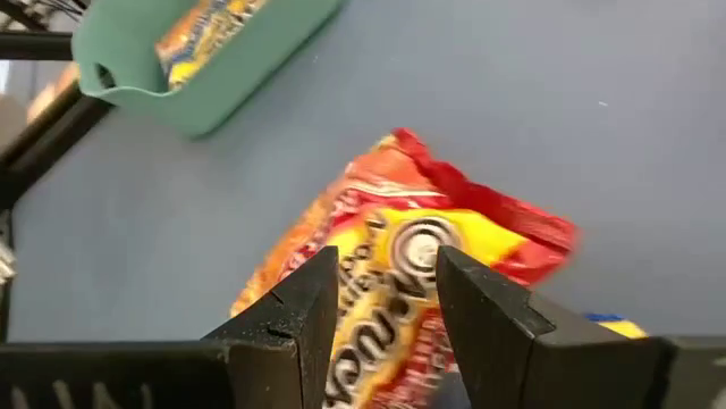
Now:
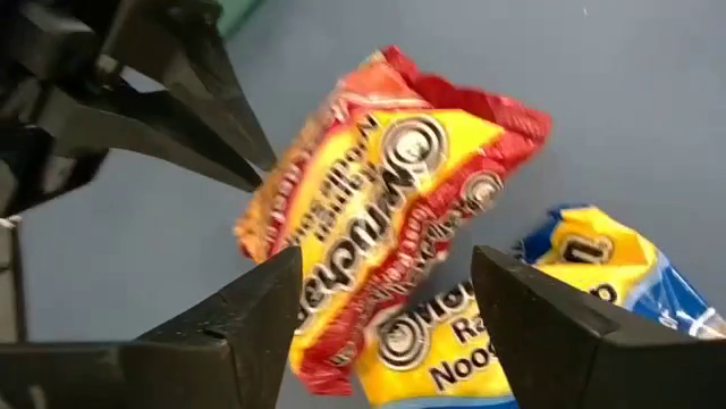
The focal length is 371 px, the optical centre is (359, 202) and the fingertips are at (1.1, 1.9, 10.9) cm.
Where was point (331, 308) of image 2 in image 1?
out of view
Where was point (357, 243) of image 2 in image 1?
[364, 354]
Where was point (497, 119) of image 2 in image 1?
[519, 227]
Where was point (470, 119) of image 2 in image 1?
[488, 226]
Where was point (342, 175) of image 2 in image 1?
[349, 274]
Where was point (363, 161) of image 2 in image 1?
[373, 260]
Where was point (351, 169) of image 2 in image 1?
[359, 268]
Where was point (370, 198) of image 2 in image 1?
[379, 302]
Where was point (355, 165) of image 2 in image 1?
[364, 263]
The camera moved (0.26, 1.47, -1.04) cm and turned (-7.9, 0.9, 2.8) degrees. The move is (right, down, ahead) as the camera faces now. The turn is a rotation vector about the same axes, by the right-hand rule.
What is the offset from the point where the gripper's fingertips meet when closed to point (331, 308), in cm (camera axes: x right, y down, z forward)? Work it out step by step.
In image 1: out of view, so can't triangulate
Depth ≈ 13.7 cm
Right of the camera = (x - centre x) × depth / focal length = (331 - 359) × 13.7 / 371 = -1.0 cm
Down from the camera = (y - centre y) × depth / focal length = (308 - 202) × 13.7 / 371 = 3.9 cm
From the fingertips = (right, down, depth) - fingertips = (-1.0, 3.9, 13.7) - (1.1, 1.9, 10.9) = (-2.1, 2.0, 2.8) cm
Between the fingers? no
